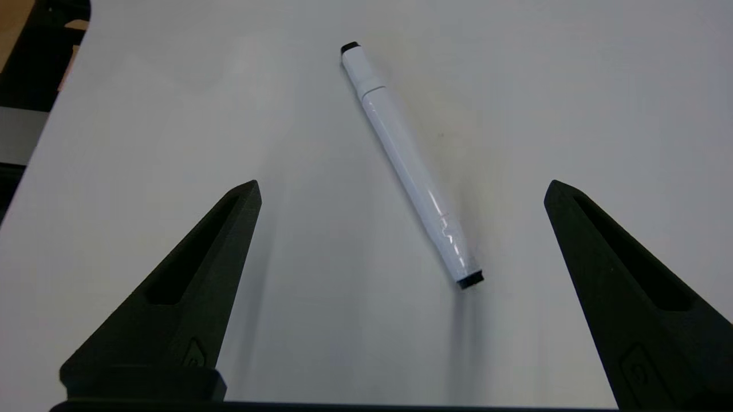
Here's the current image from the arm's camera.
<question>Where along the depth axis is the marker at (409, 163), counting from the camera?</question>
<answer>~20.7 centimeters</answer>
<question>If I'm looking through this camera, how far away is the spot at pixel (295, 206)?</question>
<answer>~20.8 centimeters</answer>
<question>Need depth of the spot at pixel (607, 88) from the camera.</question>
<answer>~24.6 centimeters</answer>
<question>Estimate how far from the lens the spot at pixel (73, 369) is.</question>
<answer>~6.4 centimeters</answer>
